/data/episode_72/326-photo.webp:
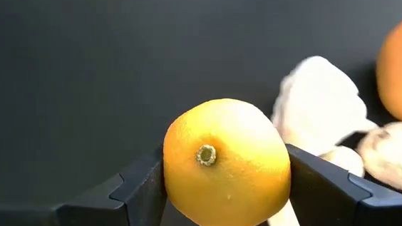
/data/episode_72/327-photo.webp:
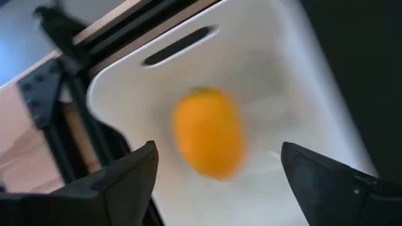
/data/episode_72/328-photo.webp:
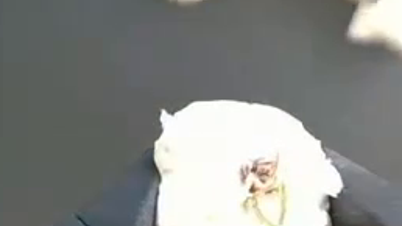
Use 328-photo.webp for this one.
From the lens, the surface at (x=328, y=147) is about 10 inches away.
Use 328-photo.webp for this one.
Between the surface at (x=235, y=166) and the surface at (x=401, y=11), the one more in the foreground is the surface at (x=235, y=166).
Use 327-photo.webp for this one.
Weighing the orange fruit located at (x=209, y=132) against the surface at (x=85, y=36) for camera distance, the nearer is the orange fruit located at (x=209, y=132).
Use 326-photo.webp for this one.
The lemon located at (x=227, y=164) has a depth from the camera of 3 inches.
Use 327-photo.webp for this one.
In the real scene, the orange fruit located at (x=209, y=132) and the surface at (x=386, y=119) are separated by 6 inches, point to point.
